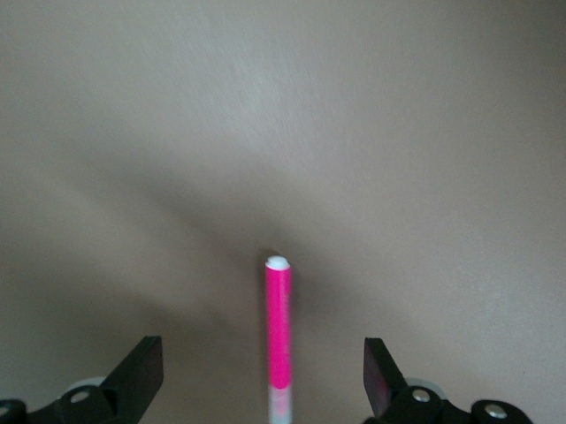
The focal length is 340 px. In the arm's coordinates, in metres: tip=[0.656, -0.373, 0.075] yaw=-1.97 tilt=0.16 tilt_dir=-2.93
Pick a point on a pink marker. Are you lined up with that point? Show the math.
Pink marker: pixel (278, 268)
Going straight down, the gripper lands at: (260, 283)
Error right in the image: about 0.010 m
Error up in the image: about 0.016 m
Image right, in the arm's axes = (cos(yaw), sin(yaw)) = (cos(-1.97), sin(-1.97)) = (-0.389, -0.921)
Image up, in the arm's axes = (-sin(yaw), cos(yaw)) = (0.921, -0.389)
Move = error right * image right + error up * image up = 0.010 * (-0.389, -0.921) + 0.016 * (0.921, -0.389) = (0.011, -0.015) m
Goal = tip + move = (0.656, -0.373) + (0.011, -0.015) = (0.667, -0.388) m
Length of the move = sqrt(0.011^2 + (-0.015)^2) = 0.019 m
Lined up (within 0.02 m)? 0.019 < 0.02, so yes
